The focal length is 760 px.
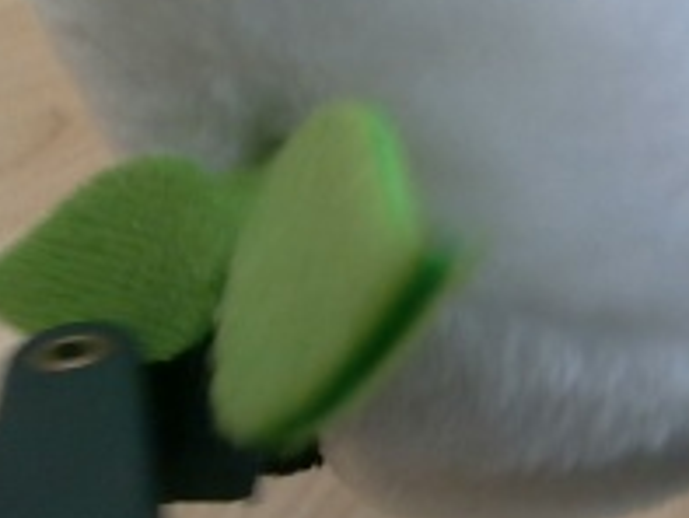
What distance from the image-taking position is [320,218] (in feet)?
0.222

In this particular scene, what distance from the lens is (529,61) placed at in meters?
0.065

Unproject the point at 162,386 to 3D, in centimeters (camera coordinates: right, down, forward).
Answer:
(-1.8, 1.3, 8.0)

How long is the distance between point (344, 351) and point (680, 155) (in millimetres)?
35

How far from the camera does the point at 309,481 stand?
0.664 feet

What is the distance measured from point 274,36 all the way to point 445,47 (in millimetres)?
17

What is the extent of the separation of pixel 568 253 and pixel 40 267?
5.9 cm

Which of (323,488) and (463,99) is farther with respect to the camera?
(323,488)

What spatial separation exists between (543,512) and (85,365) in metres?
0.049

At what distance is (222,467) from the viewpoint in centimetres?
8.1

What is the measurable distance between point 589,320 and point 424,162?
0.022 meters

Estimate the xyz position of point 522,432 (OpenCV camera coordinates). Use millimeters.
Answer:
(18, 17, 75)

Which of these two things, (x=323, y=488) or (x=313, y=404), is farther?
(x=323, y=488)

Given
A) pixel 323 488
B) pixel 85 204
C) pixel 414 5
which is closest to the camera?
pixel 414 5

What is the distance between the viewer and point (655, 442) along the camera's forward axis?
2.96 inches

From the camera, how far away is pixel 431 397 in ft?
0.244

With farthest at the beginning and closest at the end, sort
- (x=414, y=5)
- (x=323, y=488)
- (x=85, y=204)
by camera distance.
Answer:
1. (x=323, y=488)
2. (x=85, y=204)
3. (x=414, y=5)

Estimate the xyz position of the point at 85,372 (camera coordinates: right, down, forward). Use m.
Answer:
(-0.023, 0.010, 0.072)

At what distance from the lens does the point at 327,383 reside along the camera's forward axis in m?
0.066

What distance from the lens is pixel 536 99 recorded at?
0.217ft

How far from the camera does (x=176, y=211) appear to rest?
0.080 meters
